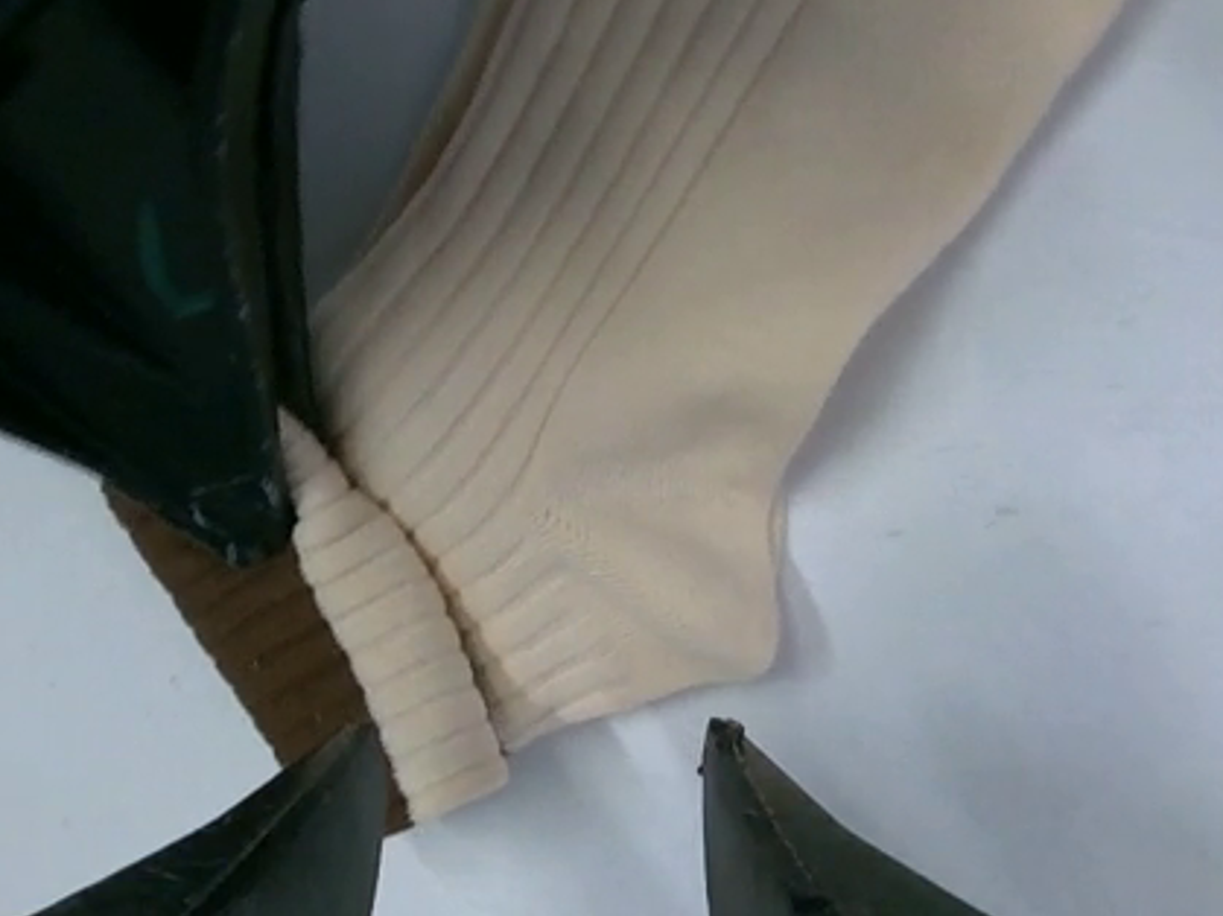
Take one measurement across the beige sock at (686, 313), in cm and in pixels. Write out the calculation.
Physical span ~ 7.2 cm
Edges: (428, 175), (827, 389)
Span in pixels = sqrt((827 - 428)**2 + (389 - 175)**2) = 453 px
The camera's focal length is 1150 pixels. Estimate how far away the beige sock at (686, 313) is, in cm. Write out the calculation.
Depth = focal length * physical span / span in pixels = 1150 * 7.2 / 453 = 18.3 cm
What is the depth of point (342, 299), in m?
0.187
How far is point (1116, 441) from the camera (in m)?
0.180
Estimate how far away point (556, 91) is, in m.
0.176
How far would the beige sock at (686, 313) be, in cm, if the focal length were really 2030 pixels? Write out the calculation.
Depth = focal length * physical span / span in pixels = 2030 * 7.2 / 453 = 32.3 cm
